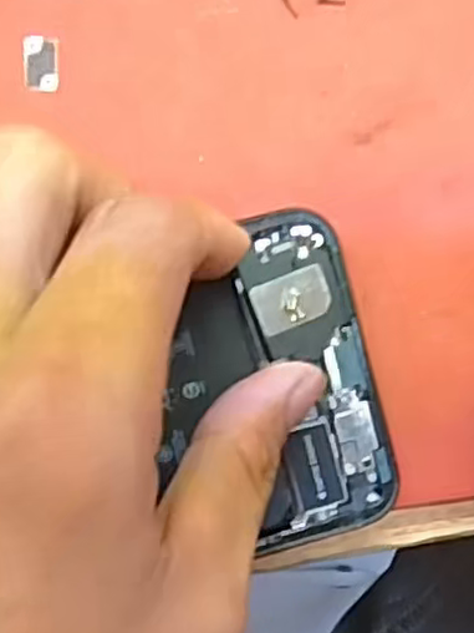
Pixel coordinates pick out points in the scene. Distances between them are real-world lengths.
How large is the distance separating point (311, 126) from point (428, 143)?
2.9 centimetres

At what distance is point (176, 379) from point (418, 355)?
6.0cm

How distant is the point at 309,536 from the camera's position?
0.185 metres

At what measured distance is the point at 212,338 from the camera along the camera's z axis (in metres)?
0.185

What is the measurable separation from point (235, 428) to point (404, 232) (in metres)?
0.071

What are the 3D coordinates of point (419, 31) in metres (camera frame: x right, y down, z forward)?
(0.044, -0.068, 0.194)

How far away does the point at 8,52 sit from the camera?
0.622 feet

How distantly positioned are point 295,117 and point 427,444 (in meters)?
0.085

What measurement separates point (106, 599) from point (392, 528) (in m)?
0.110

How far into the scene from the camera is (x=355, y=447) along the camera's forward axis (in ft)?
0.612

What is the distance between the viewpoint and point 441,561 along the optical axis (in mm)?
372

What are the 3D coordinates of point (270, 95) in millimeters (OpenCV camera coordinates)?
(8, -52, 193)

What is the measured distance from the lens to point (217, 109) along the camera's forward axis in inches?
7.54

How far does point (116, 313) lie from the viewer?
11.7 centimetres

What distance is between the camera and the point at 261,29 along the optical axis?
193 mm

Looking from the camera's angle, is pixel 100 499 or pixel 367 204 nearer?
pixel 100 499

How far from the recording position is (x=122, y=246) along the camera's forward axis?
4.98 inches

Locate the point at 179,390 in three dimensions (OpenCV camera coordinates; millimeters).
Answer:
(-13, 17, 183)

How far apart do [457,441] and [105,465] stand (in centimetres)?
11.5

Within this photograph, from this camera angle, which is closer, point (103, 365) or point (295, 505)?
point (103, 365)

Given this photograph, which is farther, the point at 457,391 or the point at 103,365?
the point at 457,391
